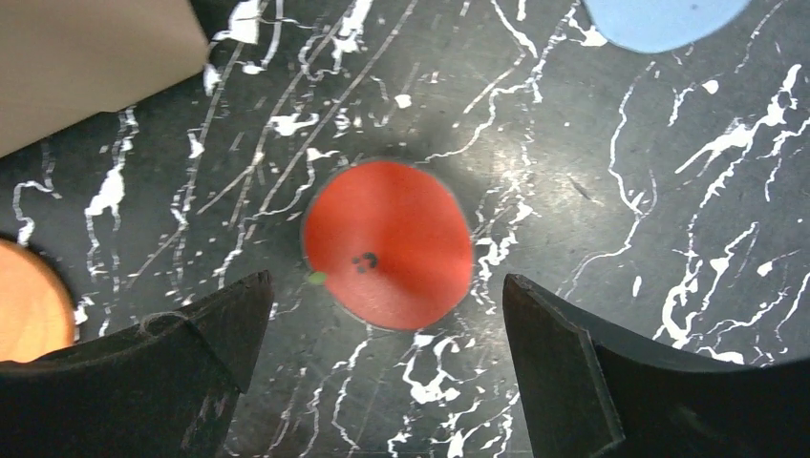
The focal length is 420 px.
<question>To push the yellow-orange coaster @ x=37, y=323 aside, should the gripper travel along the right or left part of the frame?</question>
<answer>Left</answer>
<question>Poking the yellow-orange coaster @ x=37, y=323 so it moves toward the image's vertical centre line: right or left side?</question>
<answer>Left</answer>
